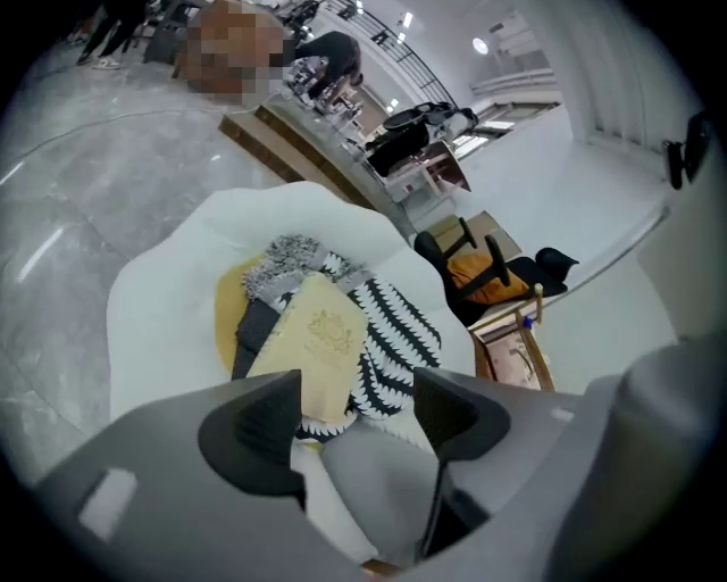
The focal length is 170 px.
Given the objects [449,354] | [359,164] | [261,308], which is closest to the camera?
[261,308]

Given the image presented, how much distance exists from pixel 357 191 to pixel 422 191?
4.087 feet

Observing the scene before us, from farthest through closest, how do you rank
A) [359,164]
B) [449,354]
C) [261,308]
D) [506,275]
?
[359,164] → [506,275] → [449,354] → [261,308]

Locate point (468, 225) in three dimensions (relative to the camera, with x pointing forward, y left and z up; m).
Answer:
(1.428, -1.058, 0.586)

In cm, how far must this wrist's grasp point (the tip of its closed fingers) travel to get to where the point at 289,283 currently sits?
27.9

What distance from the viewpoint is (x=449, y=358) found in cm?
45.9

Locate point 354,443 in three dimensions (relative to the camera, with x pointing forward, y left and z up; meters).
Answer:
(0.285, 0.006, -0.329)

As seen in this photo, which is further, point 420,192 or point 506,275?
point 420,192

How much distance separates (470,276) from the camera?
2.831 ft

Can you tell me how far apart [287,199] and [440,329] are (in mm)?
566

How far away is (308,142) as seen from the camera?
1018mm

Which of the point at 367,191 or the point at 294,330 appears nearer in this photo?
the point at 294,330

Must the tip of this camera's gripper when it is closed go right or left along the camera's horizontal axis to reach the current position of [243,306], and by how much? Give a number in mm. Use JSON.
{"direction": "left", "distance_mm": 213}

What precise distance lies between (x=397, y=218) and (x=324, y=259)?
5.092ft

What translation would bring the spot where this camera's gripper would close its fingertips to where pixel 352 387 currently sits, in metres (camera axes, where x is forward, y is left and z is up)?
(0.226, 0.019, -0.161)

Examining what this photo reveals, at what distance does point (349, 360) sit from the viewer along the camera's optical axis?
0.945 ft

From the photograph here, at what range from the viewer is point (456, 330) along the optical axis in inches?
20.53

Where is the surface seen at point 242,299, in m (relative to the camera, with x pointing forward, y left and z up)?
(0.279, 0.210, -0.023)

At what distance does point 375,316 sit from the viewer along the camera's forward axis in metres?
0.461

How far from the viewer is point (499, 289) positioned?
67.9 centimetres

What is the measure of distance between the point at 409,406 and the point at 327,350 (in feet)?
0.988

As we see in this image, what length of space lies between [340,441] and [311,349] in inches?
9.03

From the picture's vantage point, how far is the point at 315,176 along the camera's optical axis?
3.437 ft

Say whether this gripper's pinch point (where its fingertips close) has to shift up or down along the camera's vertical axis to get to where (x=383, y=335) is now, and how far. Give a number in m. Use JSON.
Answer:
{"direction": "down", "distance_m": 0.076}

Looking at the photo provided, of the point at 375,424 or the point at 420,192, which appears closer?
the point at 375,424

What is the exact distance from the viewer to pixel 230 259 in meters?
0.286

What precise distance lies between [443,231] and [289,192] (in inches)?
65.84
